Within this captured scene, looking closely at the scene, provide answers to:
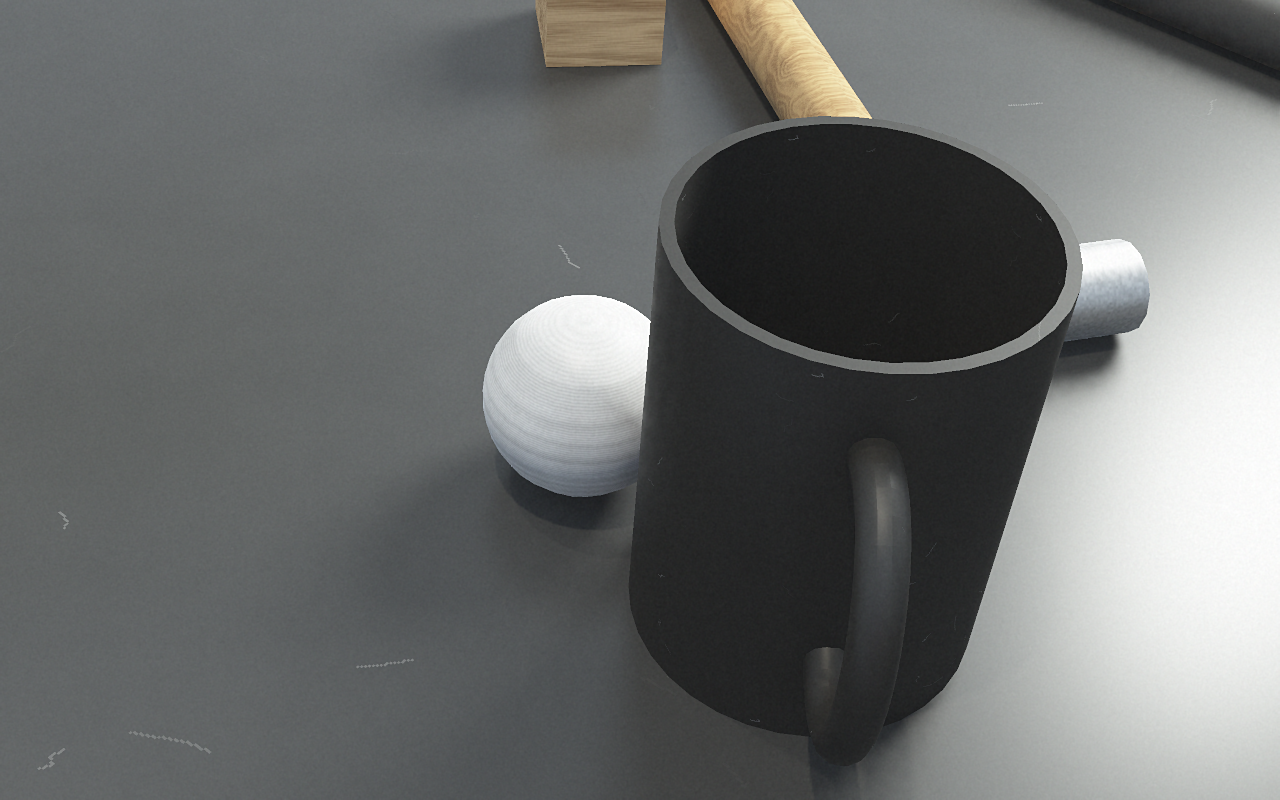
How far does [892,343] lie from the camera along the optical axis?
0.37 m

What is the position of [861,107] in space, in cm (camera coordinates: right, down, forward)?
(6.9, -9.2, 49.9)

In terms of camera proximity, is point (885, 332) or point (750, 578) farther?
point (885, 332)

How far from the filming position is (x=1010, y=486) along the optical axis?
32.2 cm

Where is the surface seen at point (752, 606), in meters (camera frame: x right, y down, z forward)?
(0.023, 0.043, 0.327)

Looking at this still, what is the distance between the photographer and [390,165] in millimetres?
501

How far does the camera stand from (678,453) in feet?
1.04

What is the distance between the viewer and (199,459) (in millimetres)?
403

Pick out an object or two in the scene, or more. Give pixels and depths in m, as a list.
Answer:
- mug (826, 426): 0.289 m

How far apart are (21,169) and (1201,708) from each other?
0.37m

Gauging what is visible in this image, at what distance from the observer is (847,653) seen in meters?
0.28

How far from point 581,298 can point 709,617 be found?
90 mm

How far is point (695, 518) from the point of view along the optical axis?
1.060 ft

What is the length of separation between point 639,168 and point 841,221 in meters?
0.17

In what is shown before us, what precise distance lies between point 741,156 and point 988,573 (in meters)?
0.10

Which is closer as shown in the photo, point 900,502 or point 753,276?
point 900,502

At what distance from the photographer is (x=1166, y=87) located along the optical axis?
564mm

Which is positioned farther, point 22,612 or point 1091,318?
point 1091,318
